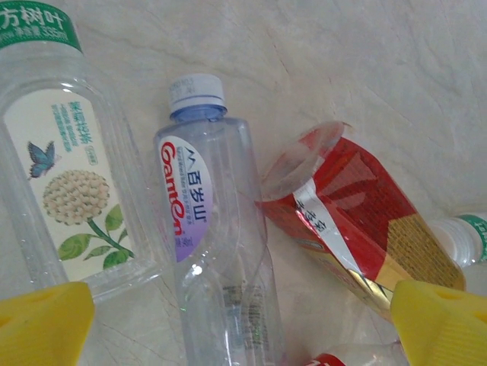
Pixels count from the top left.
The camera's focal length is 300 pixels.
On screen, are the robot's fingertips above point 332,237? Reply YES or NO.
NO
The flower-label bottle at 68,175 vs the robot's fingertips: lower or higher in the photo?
higher
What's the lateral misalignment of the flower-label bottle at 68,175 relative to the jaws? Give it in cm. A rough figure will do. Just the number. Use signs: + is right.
-7
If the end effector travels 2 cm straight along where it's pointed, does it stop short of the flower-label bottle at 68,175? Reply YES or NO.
YES
